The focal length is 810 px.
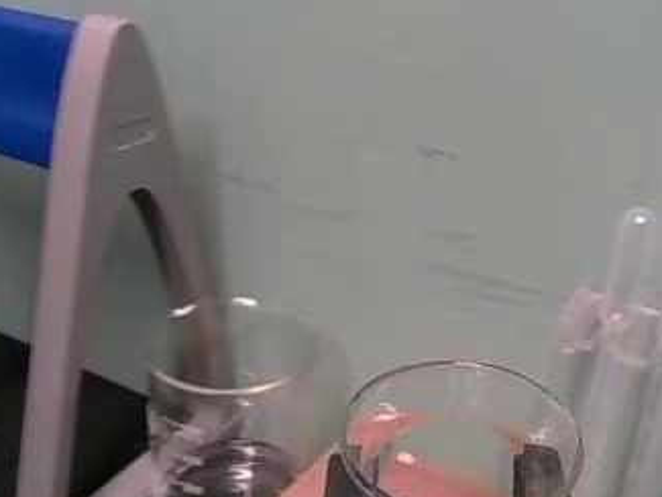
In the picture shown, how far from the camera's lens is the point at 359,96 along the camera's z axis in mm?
406

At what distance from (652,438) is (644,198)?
0.399 feet

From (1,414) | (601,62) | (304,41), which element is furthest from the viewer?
(1,414)

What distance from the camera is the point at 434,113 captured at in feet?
1.27

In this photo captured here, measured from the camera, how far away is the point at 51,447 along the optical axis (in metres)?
0.39

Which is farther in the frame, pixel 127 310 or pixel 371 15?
pixel 127 310

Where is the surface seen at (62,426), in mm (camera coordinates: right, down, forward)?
(-126, 84, 393)

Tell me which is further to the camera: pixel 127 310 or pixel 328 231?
pixel 127 310

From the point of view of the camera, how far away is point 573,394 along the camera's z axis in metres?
0.39

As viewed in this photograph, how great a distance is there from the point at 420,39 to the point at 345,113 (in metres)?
0.06

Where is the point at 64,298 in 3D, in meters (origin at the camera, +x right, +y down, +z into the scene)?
(-0.121, 0.022, 0.378)

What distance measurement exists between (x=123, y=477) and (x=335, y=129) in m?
0.23

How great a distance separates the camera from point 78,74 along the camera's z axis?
1.178ft

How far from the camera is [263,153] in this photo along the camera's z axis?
452 millimetres

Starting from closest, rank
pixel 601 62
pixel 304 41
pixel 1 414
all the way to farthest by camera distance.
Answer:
pixel 601 62, pixel 304 41, pixel 1 414

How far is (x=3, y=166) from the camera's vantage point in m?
0.58

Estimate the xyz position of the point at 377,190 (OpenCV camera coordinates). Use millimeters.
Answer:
(25, -31, 420)

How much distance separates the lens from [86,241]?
1.233 feet

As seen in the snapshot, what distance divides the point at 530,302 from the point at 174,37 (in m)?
0.25

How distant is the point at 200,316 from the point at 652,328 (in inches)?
9.43

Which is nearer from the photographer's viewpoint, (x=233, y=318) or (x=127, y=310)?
(x=233, y=318)

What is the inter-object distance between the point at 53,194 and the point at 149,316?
188 mm

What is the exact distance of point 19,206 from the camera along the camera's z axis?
1.910ft
